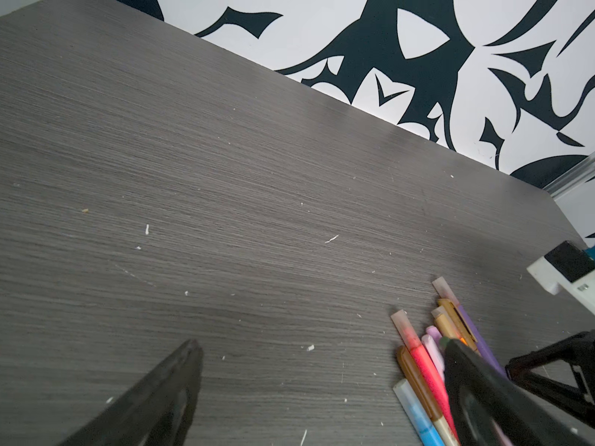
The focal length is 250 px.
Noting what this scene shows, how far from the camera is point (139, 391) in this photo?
2.76 inches

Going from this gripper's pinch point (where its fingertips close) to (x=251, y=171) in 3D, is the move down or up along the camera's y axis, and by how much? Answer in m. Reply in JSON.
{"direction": "up", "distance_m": 0.110}

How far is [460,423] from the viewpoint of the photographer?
80mm

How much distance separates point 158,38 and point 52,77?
178mm

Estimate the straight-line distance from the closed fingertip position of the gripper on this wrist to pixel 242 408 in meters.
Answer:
0.132

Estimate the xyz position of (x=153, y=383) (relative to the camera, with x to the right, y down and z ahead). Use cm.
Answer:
(-3.9, 4.1, 7.4)

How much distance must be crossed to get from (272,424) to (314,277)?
0.389ft

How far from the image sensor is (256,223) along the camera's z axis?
0.921 ft

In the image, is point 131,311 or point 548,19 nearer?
point 131,311

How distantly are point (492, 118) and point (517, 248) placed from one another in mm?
310

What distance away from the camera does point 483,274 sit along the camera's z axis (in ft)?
1.166

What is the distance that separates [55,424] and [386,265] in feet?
0.968

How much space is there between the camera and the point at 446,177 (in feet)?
1.589

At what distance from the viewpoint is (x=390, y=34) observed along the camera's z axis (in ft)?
1.483

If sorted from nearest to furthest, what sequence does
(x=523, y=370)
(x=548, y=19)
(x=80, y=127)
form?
(x=523, y=370) < (x=80, y=127) < (x=548, y=19)

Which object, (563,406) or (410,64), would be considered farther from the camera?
(410,64)

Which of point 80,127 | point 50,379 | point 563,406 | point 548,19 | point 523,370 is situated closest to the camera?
point 50,379

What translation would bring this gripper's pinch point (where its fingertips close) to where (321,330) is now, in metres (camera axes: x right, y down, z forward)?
(0.016, 0.047, 0.143)

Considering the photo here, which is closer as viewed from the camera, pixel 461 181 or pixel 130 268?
pixel 130 268

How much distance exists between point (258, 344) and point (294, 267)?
3.04 inches

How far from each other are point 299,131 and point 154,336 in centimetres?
32.0

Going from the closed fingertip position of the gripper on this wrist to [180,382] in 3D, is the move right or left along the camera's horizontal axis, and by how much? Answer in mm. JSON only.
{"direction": "left", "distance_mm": 46}

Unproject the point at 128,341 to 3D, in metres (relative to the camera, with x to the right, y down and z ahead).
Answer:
(-0.119, 0.078, 0.194)

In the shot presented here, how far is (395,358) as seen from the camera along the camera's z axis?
24.4cm

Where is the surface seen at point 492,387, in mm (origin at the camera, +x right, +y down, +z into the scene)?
(55, 44, 67)

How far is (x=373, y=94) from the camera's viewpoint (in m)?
0.532

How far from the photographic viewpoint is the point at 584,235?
1.944 ft
